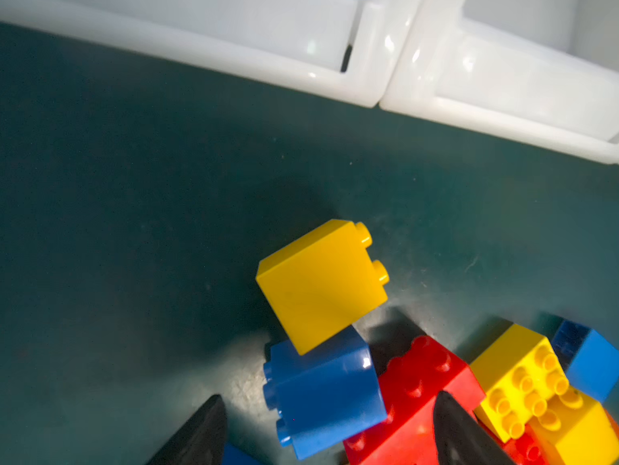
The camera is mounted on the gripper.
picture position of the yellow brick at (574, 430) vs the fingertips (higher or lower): lower
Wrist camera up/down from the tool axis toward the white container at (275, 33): up
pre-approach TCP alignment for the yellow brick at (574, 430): 0.13 m to the right, 0.06 m down
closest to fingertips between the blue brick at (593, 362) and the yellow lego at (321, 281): the yellow lego
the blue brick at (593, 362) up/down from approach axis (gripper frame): 0.05 m down
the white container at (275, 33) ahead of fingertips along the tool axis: 0.03 m
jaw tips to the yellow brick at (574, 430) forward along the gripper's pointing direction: 0.02 m
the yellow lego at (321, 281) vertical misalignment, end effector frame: 0.03 m up
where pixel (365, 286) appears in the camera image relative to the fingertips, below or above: above
